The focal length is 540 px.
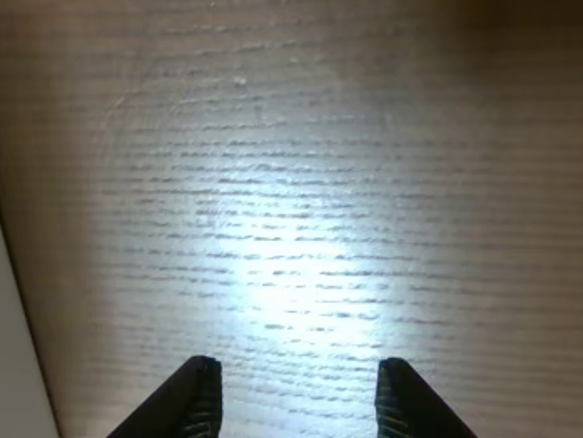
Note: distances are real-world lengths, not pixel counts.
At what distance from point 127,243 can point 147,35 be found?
6.7cm

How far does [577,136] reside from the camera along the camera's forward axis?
0.14m

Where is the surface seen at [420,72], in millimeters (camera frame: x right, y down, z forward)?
(33, -37, 137)

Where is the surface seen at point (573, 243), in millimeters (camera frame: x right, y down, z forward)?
(78, 7, 150)

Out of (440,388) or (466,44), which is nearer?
(466,44)

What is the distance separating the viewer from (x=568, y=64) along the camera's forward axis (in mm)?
130

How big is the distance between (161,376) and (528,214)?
137mm

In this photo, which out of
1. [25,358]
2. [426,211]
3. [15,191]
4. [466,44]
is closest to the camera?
[466,44]

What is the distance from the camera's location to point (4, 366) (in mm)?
186

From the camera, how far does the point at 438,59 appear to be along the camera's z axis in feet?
0.44

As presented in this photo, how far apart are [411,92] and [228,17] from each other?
0.05m

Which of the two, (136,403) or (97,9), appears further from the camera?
(136,403)

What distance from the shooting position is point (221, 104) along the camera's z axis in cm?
15.0

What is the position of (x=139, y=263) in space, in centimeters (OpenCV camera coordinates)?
(-5.0, 1.4, 17.9)

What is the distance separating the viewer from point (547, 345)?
165 millimetres

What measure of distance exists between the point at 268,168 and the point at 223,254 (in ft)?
0.11

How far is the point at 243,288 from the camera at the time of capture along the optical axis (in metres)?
0.18

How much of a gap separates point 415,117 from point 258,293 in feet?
0.24

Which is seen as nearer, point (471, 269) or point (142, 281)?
point (471, 269)

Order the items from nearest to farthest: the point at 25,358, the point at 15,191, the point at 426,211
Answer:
1. the point at 426,211
2. the point at 15,191
3. the point at 25,358

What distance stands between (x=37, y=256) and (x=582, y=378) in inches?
7.14

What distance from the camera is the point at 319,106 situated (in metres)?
0.14

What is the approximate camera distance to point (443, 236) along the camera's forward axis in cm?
15.6
